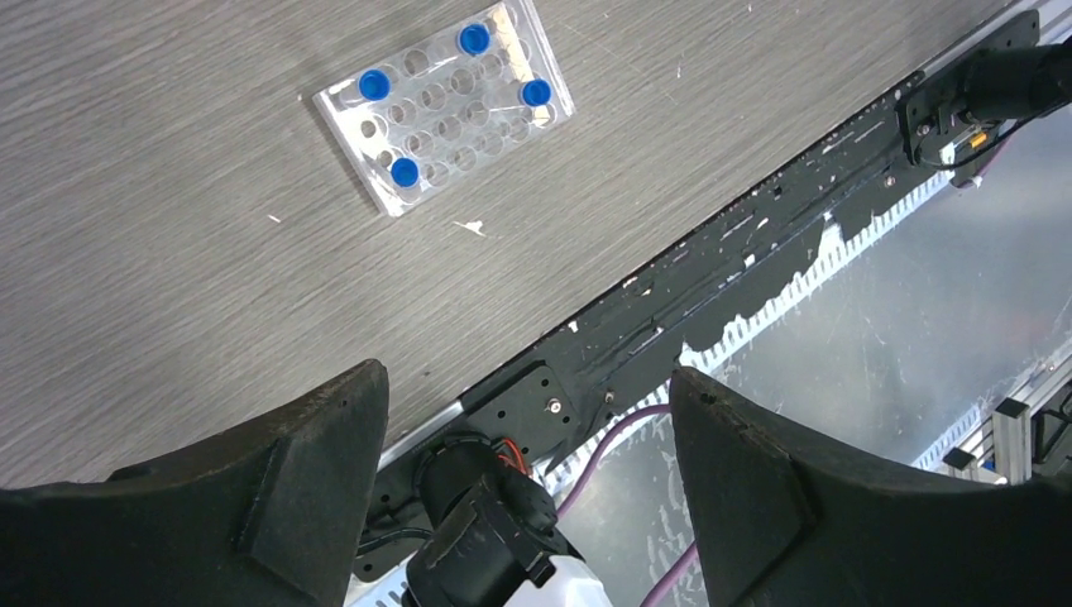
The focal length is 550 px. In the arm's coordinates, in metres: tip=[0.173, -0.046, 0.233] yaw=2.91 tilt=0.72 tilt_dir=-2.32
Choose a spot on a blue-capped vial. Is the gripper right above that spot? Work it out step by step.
Blue-capped vial: at (474, 38)
Spot straight below the gripper: (390, 251)
Offset right in the image ≈ 0.031 m
Offset up in the image ≈ 0.111 m
Image right, in the arm's axes = (cos(yaw), sin(yaw)) = (cos(2.91), sin(2.91)) = (-0.973, 0.230)
Image up, in the arm's axes = (-sin(yaw), cos(yaw)) = (-0.230, -0.973)
Move = offset right × image right + offset up × image up = 0.031 × (-0.973, 0.230) + 0.111 × (-0.230, -0.973) = (-0.056, -0.101) m
New position = tip + move = (0.173, -0.046) + (-0.056, -0.101) = (0.117, -0.147) m
Length of the move = √((-0.056)² + (-0.101)²) = 0.115 m
Lined up (within 0.02 m)? 0.115 ≥ 0.02, so no
